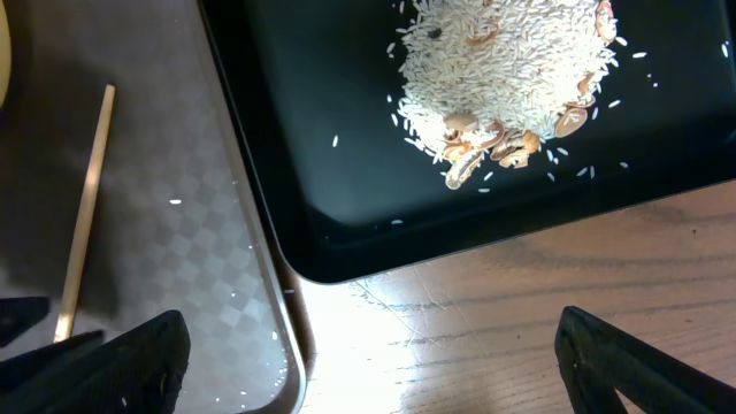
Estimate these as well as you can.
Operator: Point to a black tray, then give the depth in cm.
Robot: (344, 207), 22.9 centimetres
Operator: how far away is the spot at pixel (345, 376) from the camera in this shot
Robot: roughly 24.7 centimetres
